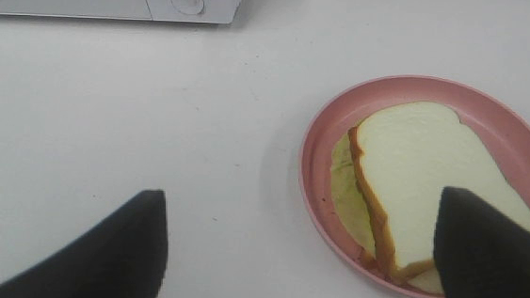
Is the sandwich @ x=427, y=180 leftward or rightward of the gripper?

right

Ignoring left-right and up-down, how far ahead of the fingers along the tool axis is the round pink plate @ x=324, y=128? Roughly is fine.

approximately 0.28 meters

Does the end effector have to travel left to line up with the round pink plate @ x=324, y=128? Answer yes or no.

no

Give the along-axis distance from the fingertip plane to the sandwich @ x=427, y=180. Roughly is fine.

approximately 0.20 meters

